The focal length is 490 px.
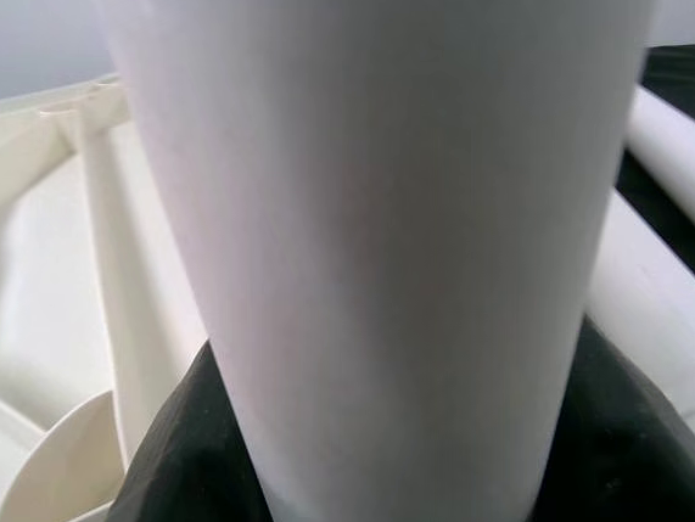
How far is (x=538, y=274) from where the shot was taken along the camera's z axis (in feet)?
0.206

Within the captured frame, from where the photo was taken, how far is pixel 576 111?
65 millimetres

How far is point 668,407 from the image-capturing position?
0.206 feet

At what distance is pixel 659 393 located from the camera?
0.064m

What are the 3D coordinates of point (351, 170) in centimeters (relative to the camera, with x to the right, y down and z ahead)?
(0.0, -0.9, 4.9)

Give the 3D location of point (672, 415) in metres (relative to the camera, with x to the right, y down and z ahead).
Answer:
(0.040, 0.019, 0.062)

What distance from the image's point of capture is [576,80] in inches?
2.37

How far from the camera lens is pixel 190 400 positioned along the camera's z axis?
63mm

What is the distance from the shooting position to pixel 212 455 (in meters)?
0.059

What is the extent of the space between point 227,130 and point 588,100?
5.1 cm

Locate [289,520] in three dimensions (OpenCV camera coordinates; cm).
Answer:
(-0.7, 3.3, 6.2)

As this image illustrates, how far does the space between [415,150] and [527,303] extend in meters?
0.027

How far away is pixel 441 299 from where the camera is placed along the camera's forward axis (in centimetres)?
5.7

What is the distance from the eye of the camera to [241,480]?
0.061 meters

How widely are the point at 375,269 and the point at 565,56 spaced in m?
0.031
